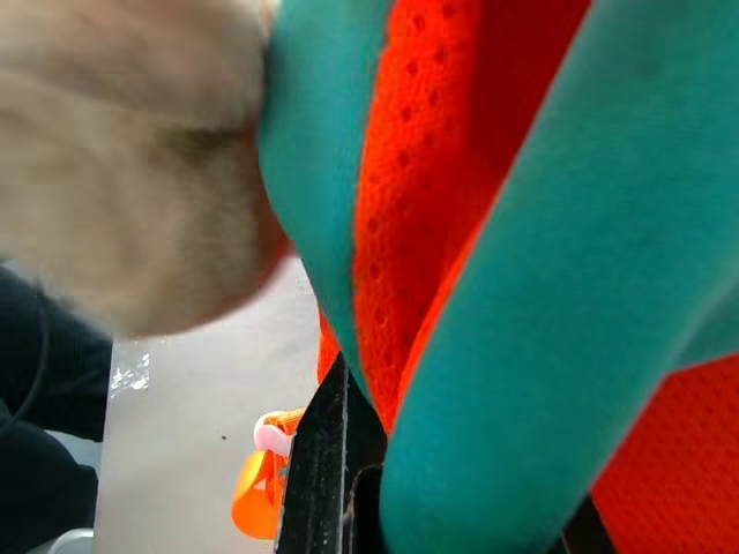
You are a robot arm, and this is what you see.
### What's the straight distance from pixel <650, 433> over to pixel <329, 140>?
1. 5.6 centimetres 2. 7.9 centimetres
2

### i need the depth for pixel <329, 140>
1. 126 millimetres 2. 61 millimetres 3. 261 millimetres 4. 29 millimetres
2

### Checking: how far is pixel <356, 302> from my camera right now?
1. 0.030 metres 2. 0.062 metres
2

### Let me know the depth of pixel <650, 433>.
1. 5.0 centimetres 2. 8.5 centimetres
2

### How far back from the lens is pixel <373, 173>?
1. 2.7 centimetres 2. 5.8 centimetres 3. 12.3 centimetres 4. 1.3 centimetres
2

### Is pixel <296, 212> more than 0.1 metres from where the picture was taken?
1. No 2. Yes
1

